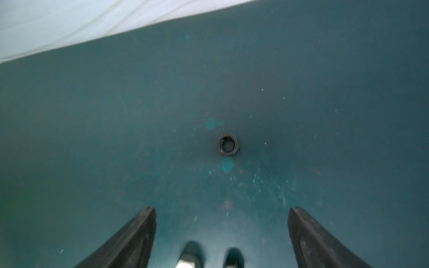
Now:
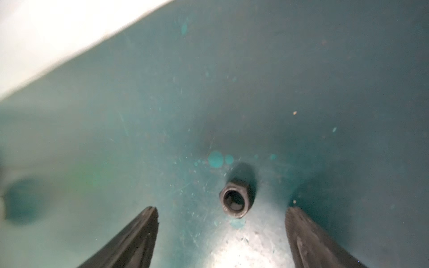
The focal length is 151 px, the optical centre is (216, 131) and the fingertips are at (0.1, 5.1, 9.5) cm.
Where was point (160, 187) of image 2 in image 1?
[158, 153]
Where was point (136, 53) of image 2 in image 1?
[142, 49]
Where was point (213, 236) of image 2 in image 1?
[208, 185]
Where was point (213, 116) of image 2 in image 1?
[209, 94]
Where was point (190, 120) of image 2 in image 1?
[190, 98]
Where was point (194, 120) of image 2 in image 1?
[193, 98]
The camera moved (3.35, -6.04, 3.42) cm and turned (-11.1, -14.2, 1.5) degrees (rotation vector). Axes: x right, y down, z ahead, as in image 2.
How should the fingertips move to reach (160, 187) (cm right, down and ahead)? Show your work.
Match in image 1: (158, 153)
Lens distortion: small
With the camera's turn undone = (158, 153) rotated by (11.1, 14.2, -1.5) degrees = (199, 124)
Shift in y = 124 − 187 = -63 px
Pixels from centre = 124 − 131 = -7 px
Depth = (focal length × move down − pixels from centre × move ahead) ÷ shift = (151 × (-6.04) − (-7) × 3.42) ÷ (-63) = (-912.04 − (-23.94)) ÷ (-63) = -888.1 ÷ (-63) = 14.1 cm
Right of the camera ≈ -5.2 cm
Down from the camera ≈ 4.9 cm
Offset = (right, down, depth) − fingertips = (-5.2, 4.9, 14.1) − (0.1, 5.1, 9.5) = (-5.3, -0.2, 4.6) cm
Between the fingers? no
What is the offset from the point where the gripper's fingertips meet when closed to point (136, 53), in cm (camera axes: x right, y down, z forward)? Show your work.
Match in image 1: (142, 49)
Lens distortion: small
With the camera's turn undone = (142, 49) rotated by (11.1, 14.2, -1.5) degrees = (175, 18)
Shift in x = 175 − 136 = 39 px
Pixels from centre = 175 − 216 = -41 px
Depth = (focal length × move right − pixels from centre × move ahead) ÷ shift = (151 × 3.35 − (-41) × 3.42) ÷ 39 = (505.85 − (-140.22)) ÷ 39 = 646.07 ÷ 39 = 16.6 cm
Right of the camera ≈ -8.8 cm
Down from the camera ≈ -8.1 cm
Offset = (right, down, depth) − fingertips = (-8.8, -8.1, 16.6) − (0.1, 5.1, 9.5) = (-8.9, -13.2, 7.1) cm
Between the fingers? no
